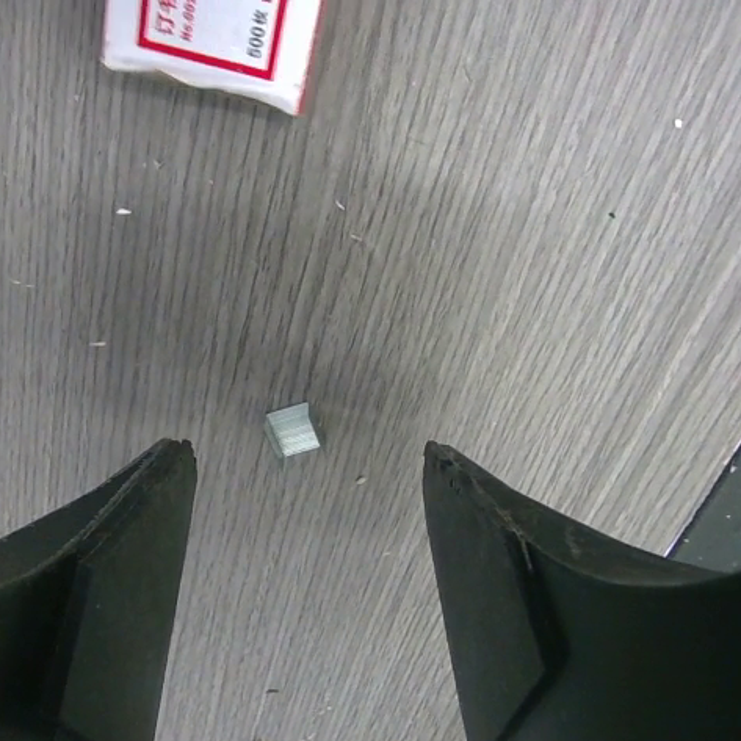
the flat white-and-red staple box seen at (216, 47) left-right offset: left: 16 millimeters
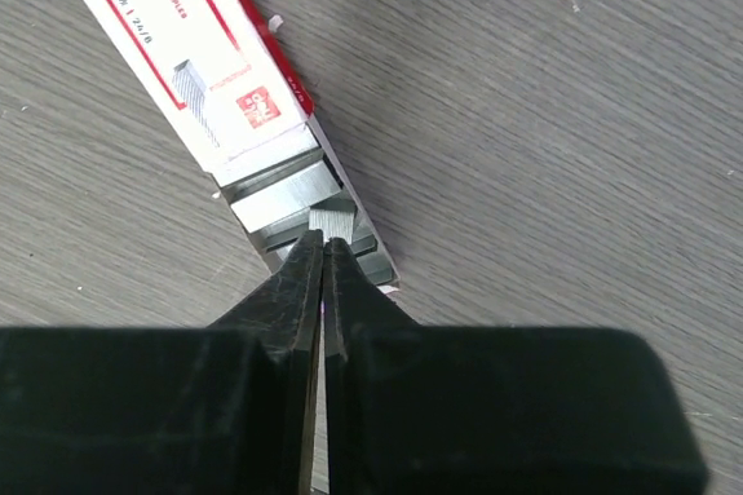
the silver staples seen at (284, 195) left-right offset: left: 12 millimeters
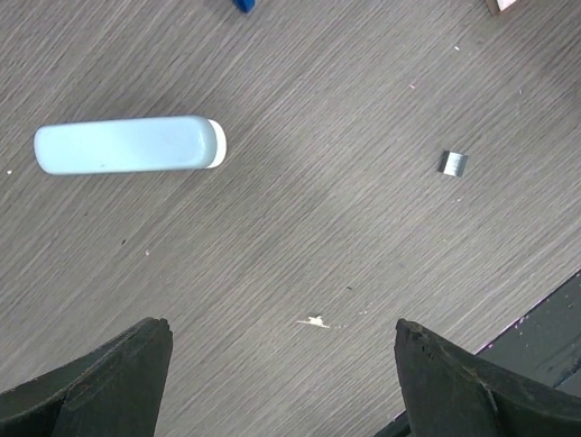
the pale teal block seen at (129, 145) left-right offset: left: 82 millimeters
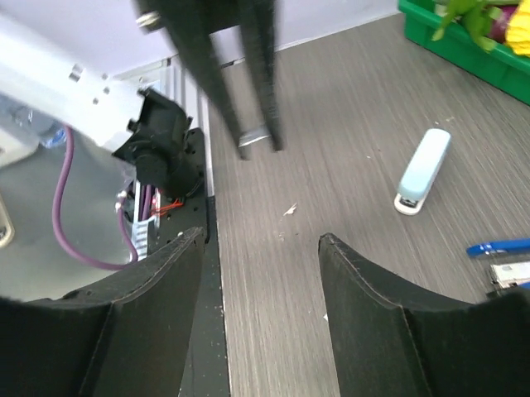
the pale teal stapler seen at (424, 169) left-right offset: right: 173 millimeters
